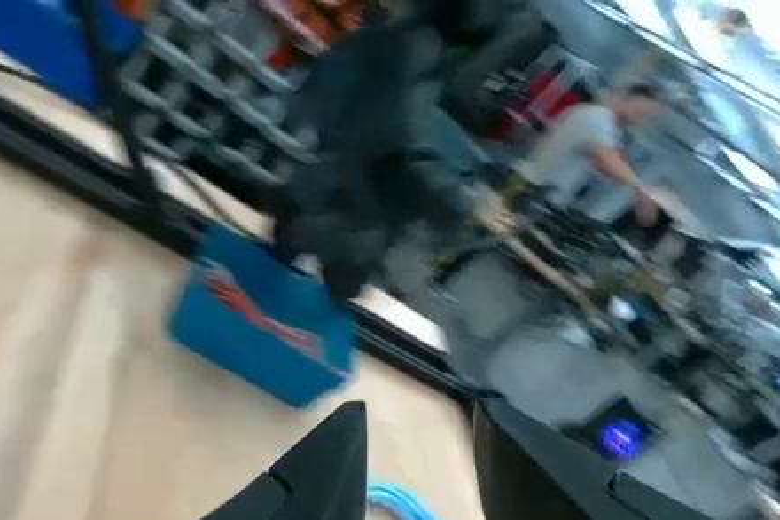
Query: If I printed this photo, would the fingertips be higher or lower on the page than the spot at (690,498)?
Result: higher
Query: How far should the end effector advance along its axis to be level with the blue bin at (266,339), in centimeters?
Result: 39.7
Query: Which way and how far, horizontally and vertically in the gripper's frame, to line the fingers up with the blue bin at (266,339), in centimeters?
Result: 10.0 left and 14.7 down
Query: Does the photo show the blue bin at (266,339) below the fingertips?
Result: no
